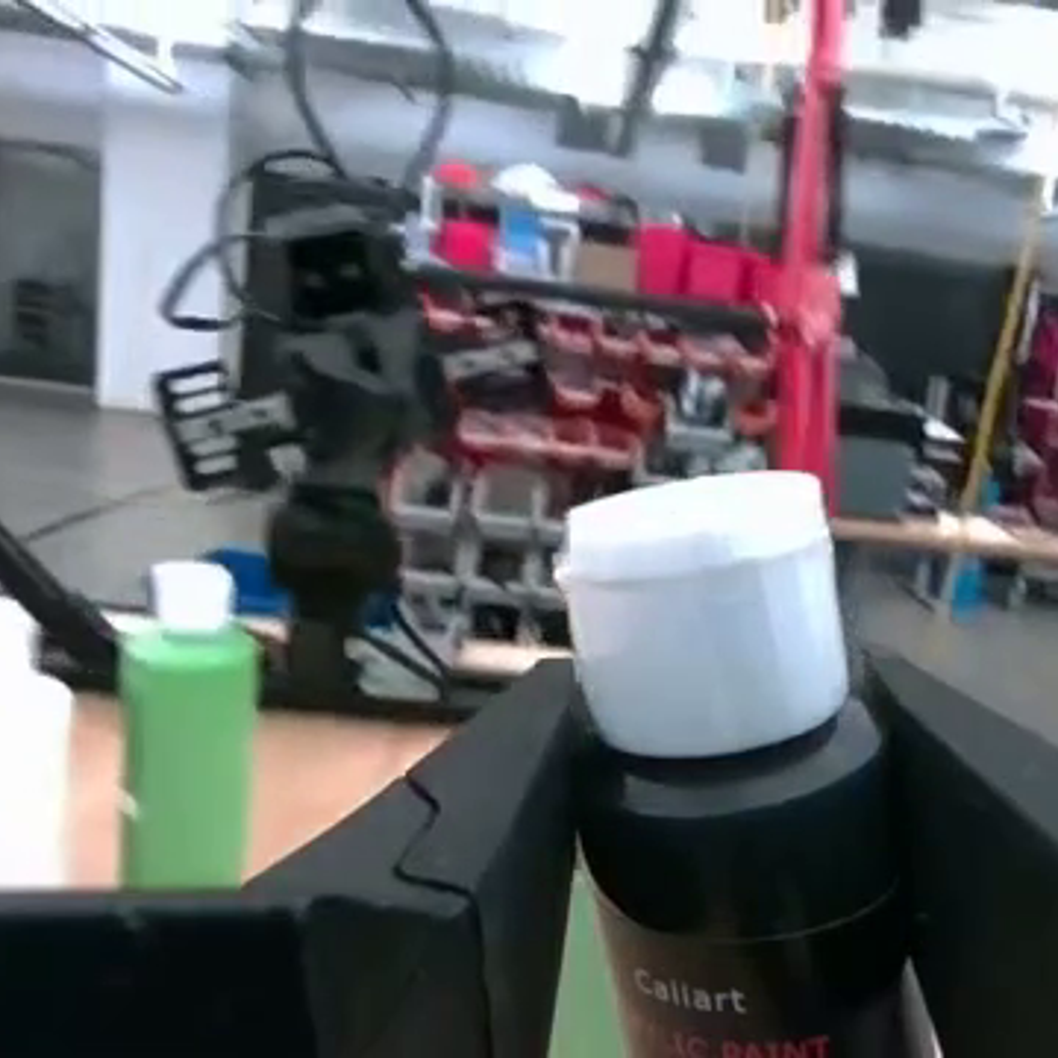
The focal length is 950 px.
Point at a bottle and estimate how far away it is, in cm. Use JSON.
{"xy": [189, 656], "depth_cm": 36.5}
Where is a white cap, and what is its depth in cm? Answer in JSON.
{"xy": [195, 589], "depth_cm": 36.8}
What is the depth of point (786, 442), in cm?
48.3
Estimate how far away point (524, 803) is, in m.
0.07
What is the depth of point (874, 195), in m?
4.62
